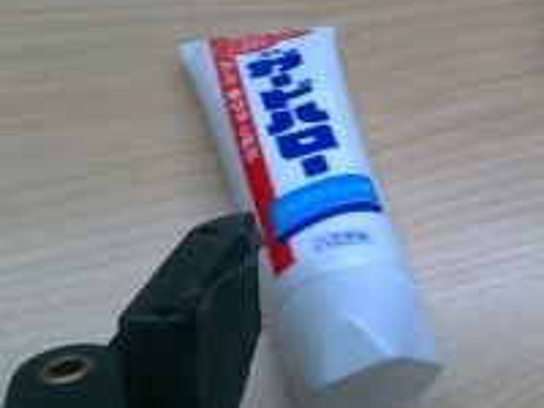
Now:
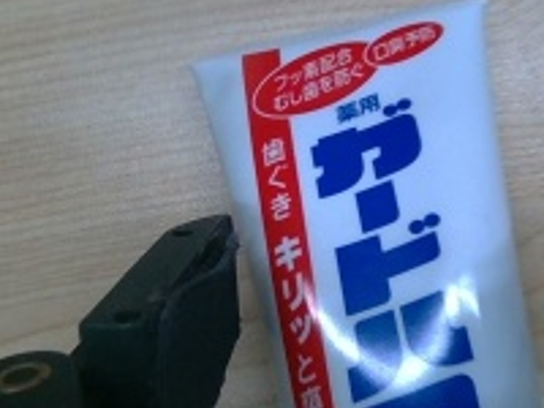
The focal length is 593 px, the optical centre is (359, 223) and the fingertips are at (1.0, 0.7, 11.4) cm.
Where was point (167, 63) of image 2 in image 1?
[159, 60]
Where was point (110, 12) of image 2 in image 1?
[125, 39]
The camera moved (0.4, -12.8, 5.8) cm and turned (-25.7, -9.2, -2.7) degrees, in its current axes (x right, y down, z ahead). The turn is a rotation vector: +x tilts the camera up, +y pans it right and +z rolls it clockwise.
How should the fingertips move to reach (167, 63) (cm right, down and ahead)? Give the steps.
Same point in image 1: (159, 60)
Lens distortion: small
Corrected for the turn = (159, 60) rotated by (25.7, 9.2, 2.7) degrees = (239, -287)
Parallax in y = -287 - 63 = -350 px
Pixels from centre = -287 - 223 = -510 px
Depth = (focal length × move down - pixels from centre × move ahead) / parallax = (593 × (-12.8) - (-510) × 5.8) / (-350) = (-7590.4 - (-2958)) / (-350) = -4632.4 / (-350) = 13.2 cm
Right of the camera = (x - centre x) × depth / focal length = (167 - 359) × 13.2 / 593 = -4.3 cm
Down from the camera = (y - centre y) × depth / focal length = (63 - 223) × 13.2 / 593 = -3.6 cm
From the fingertips = (right, down, depth) - fingertips = (-4.3, -3.6, 13.2) - (1.0, 0.7, 11.4) = (-5.3, -4.3, 1.8) cm
Between the fingers? no
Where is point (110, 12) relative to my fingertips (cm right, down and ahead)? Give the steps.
Same point in image 1: (125, 39)
Lens distortion: small
Corrected for the turn = (125, 39) rotated by (25.7, 9.2, 2.7) degrees = (197, -318)
Parallax in y = -318 - 12 = -330 px
Pixels from centre = -318 - 223 = -541 px
Depth = (focal length × move down - pixels from centre × move ahead) / parallax = (593 × (-12.8) - (-541) × 5.8) / (-330) = (-7590.4 - (-3137.8)) / (-330) = -4452.6 / (-330) = 13.5 cm
Right of the camera = (x - centre x) × depth / focal length = (110 - 359) × 13.5 / 593 = -5.7 cm
Down from the camera = (y - centre y) × depth / focal length = (12 - 223) × 13.5 / 593 = -4.8 cm
From the fingertips = (right, down, depth) - fingertips = (-5.7, -4.8, 13.5) - (1.0, 0.7, 11.4) = (-6.7, -5.5, 2.1) cm
Between the fingers? no
